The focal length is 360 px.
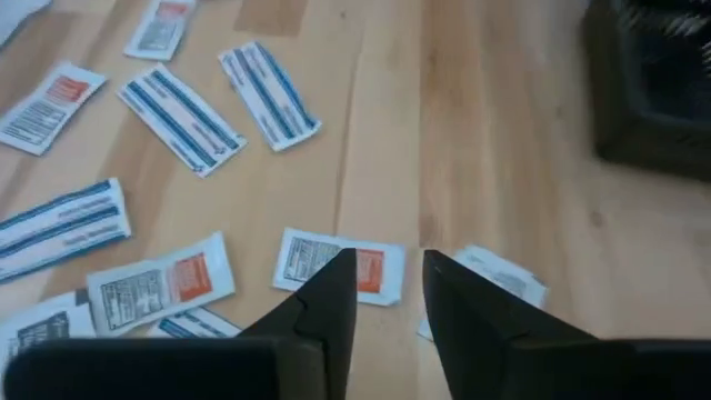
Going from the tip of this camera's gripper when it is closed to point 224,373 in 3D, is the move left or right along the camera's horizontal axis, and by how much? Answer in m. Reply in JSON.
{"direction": "left", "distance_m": 0.024}

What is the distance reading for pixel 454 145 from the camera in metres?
0.22

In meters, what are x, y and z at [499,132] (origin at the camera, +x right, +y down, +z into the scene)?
(0.090, -0.043, 0.225)

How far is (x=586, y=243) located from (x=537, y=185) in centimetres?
4.1

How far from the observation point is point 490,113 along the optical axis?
23.2cm

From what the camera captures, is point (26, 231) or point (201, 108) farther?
point (201, 108)

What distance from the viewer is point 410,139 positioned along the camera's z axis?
218 mm

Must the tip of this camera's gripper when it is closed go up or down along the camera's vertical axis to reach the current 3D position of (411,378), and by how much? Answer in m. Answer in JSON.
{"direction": "down", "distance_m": 0.059}

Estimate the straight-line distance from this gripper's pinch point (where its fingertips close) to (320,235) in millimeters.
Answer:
83

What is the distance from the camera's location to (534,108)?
23.6 centimetres

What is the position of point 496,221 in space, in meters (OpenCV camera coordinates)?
(0.077, 0.011, 0.197)

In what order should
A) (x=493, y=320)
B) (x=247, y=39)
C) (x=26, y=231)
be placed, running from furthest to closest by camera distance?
(x=247, y=39) > (x=26, y=231) > (x=493, y=320)

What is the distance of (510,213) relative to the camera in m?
0.20

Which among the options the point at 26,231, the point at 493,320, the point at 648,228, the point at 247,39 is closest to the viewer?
the point at 493,320

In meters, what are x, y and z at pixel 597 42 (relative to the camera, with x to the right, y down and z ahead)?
(0.160, -0.106, 0.237)

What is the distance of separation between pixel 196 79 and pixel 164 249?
11.4 cm

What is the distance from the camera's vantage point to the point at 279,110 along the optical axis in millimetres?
222

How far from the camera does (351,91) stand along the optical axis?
0.762 feet

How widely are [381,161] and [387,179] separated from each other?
0.040 ft

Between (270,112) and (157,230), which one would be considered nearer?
(157,230)

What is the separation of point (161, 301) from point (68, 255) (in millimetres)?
54

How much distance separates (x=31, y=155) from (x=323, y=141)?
160mm

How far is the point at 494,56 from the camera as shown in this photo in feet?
0.84

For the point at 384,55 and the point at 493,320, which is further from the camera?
the point at 384,55

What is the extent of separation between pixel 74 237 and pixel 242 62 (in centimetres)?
14.0

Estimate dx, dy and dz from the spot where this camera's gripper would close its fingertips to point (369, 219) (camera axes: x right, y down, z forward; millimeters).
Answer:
(-3, -9, 83)

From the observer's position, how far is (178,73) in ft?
0.75
